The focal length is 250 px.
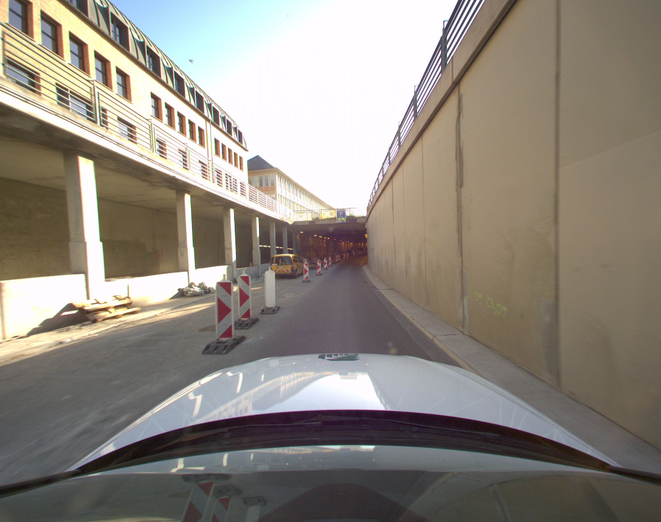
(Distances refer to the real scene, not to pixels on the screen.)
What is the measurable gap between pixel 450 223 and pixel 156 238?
54.7ft

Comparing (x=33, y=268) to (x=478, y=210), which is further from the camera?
(x=33, y=268)

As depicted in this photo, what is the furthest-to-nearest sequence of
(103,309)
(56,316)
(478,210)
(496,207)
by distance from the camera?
(103,309), (56,316), (478,210), (496,207)

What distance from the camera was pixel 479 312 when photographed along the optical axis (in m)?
4.06

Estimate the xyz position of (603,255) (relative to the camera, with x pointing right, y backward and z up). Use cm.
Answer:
(228, -210, 3)

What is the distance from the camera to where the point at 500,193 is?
3.38m

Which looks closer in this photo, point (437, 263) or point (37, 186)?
point (437, 263)

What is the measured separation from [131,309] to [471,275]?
8.51 metres

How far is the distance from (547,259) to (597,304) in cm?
64

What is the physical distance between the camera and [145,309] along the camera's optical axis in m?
7.60

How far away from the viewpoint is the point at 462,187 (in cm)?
444

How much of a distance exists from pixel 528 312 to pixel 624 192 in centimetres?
156

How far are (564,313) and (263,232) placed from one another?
108 ft

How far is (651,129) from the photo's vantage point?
5.73 ft

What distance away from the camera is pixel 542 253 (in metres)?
2.74

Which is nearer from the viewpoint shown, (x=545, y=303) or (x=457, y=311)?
(x=545, y=303)

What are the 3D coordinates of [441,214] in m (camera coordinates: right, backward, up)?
(2.31, -5.41, 0.97)

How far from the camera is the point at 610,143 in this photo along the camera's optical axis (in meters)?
2.01

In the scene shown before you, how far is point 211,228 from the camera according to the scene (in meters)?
21.1

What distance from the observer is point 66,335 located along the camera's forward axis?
511 centimetres

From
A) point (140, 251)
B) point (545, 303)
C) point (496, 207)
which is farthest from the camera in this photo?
point (140, 251)

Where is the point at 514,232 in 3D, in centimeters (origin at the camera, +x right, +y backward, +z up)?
(228, -315, 34)

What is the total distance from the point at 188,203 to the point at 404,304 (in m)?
9.84
